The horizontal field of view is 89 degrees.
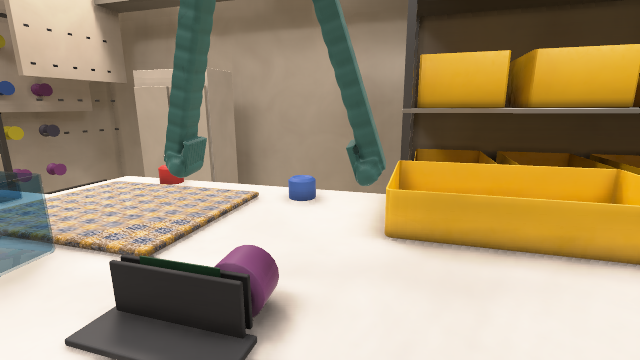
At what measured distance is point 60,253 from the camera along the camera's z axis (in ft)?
1.724

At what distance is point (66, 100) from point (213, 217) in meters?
3.022

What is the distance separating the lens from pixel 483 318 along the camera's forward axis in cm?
35.9

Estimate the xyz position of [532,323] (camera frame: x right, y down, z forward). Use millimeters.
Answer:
(228, 154, 350)

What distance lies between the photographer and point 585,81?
3.984ft

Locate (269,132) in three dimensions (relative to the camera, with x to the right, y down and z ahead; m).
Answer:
(-0.461, -0.434, 2.976)

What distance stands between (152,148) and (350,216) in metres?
2.307

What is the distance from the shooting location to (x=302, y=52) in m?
2.733

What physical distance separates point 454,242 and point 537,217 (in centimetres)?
12.6

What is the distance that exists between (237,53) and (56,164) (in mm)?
1798

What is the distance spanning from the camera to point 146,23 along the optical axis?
3.113 metres

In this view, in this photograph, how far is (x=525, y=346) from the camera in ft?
1.040

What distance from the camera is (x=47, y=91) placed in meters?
2.581

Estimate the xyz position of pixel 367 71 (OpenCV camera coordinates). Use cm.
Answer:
(38.1, -87.0, 261.2)

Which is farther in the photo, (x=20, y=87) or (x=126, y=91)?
(x=126, y=91)

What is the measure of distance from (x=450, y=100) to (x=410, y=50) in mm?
266

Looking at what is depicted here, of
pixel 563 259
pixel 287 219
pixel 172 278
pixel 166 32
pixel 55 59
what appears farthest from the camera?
pixel 166 32

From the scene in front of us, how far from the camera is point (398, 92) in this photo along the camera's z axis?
8.453 feet

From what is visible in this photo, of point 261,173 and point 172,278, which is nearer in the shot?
point 172,278

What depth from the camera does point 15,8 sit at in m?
2.192

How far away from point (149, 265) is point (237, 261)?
3.76 inches

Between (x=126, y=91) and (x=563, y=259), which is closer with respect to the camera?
(x=563, y=259)

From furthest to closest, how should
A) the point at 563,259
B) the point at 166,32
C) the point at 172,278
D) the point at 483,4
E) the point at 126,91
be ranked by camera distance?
the point at 126,91 > the point at 166,32 > the point at 483,4 > the point at 563,259 > the point at 172,278
